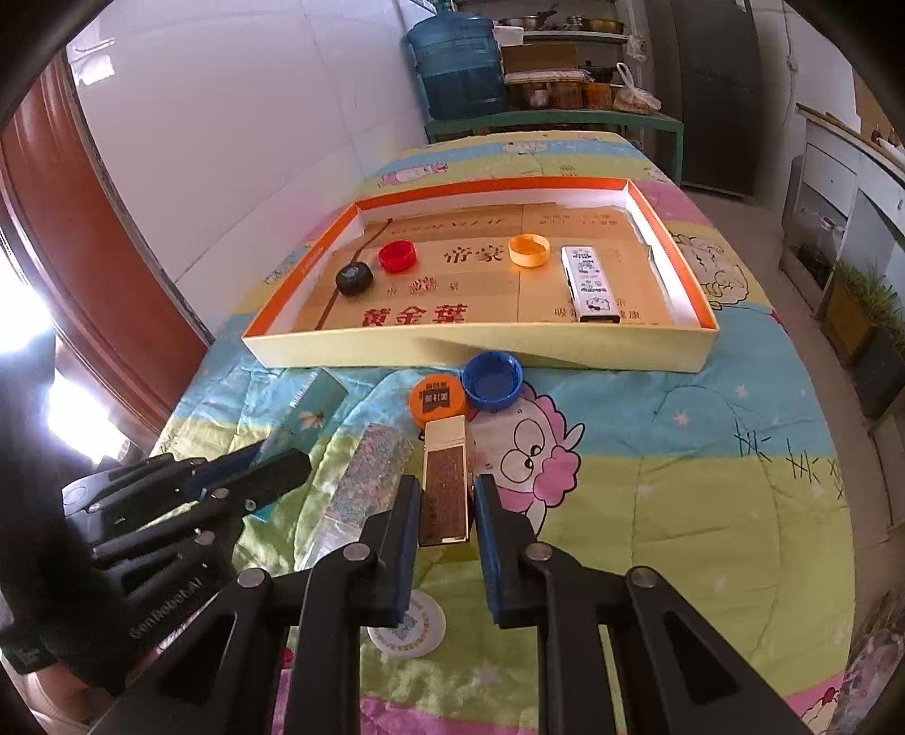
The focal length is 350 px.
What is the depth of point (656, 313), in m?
0.191
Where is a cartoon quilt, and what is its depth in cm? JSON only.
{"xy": [708, 478], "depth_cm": 12.6}
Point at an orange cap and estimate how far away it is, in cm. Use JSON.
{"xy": [438, 396], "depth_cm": 17.5}
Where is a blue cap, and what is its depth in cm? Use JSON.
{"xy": [491, 376], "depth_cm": 18.2}
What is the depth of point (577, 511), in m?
0.136
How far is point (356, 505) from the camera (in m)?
0.141
